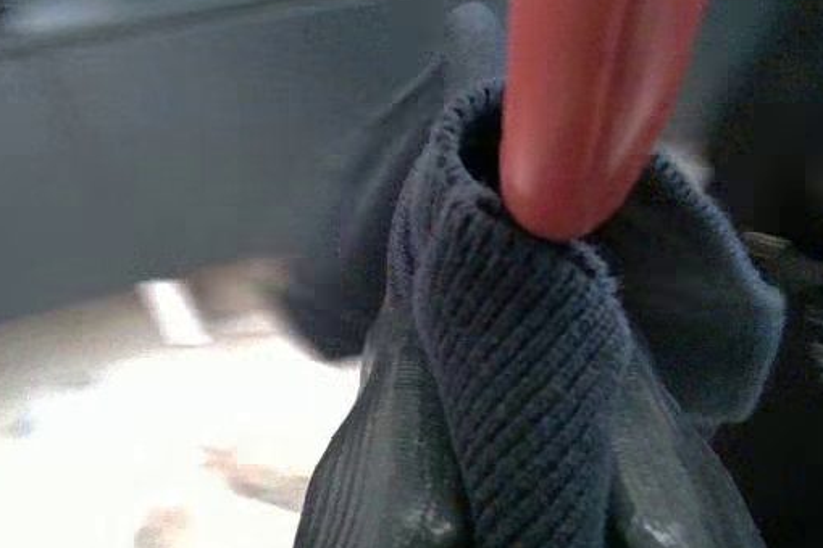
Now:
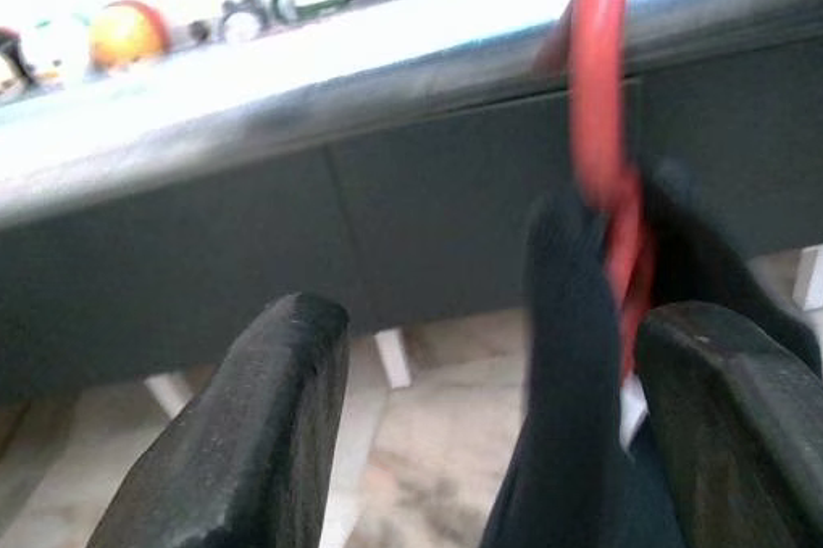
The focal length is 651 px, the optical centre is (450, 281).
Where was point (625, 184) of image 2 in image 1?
moved
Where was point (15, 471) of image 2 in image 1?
out of view
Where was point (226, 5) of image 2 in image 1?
out of view
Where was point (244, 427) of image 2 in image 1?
on the gripper
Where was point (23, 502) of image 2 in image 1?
out of view
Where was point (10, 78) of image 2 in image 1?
out of view
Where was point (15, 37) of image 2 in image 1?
out of view
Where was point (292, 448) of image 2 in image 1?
on the gripper
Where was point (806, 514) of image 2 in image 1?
on the gripper
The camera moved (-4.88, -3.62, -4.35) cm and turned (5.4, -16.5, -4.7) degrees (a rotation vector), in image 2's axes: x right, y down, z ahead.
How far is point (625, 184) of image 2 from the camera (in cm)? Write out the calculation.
In image 1: it moved, so can't triangulate
Depth by eye ≈ 11.5 cm
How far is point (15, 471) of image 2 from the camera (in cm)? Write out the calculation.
In image 1: out of view, so can't triangulate
Depth by eye ≈ 98.7 cm
